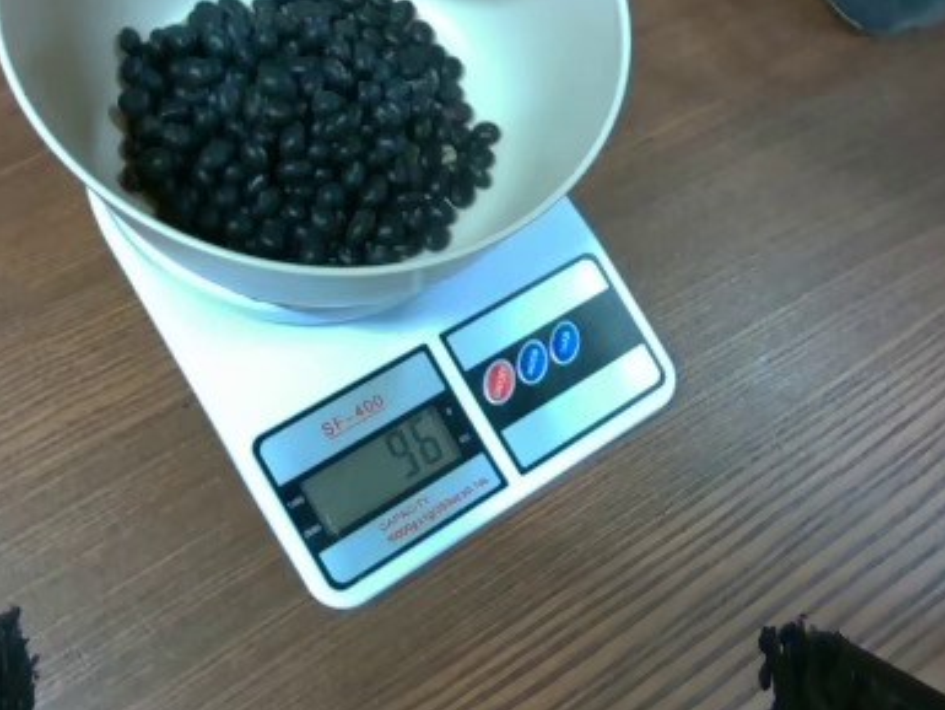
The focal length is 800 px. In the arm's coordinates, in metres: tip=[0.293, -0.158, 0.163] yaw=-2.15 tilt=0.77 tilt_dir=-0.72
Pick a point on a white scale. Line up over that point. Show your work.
White scale: at (403, 416)
Spot straight below the gripper: (345, 644)
Offset right in the image ≈ 0.016 m
Offset up in the image ≈ 0.073 m
Image right, in the arm's axes = (cos(yaw), sin(yaw)) = (cos(-2.15), sin(-2.15)) = (-0.547, -0.837)
Image up, in the arm's axes = (-sin(yaw), cos(yaw)) = (0.837, -0.547)
Move = offset right × image right + offset up × image up = 0.016 × (-0.547, -0.837) + 0.073 × (0.837, -0.547) = (0.052, -0.053) m
New position = tip + move = (0.293, -0.158) + (0.052, -0.053) = (0.345, -0.211) m
Distance to move = √(0.052² + (-0.053)²) = 0.074 m
Lined up before the move (within 0.02 m)? 0.074 ≥ 0.02, so no
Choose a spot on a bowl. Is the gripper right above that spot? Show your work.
Bowl: at (524, 3)
Spot straight below the gripper: (345, 644)
Offset right in the image ≈ 0.048 m
Offset up in the image ≈ 0.200 m
Image right, in the arm's axes = (cos(yaw), sin(yaw)) = (cos(-2.15), sin(-2.15)) = (-0.547, -0.837)
Image up, in the arm's axes = (-sin(yaw), cos(yaw)) = (0.837, -0.547)
Move = offset right × image right + offset up × image up = 0.048 × (-0.547, -0.837) + 0.200 × (0.837, -0.547) = (0.141, -0.150) m
New position = tip + move = (0.293, -0.158) + (0.141, -0.150) = (0.434, -0.308) m
Distance to move = √(0.141² + (-0.150)²) = 0.206 m
Lined up (within 0.02 m)? 0.206 ≥ 0.02, so no
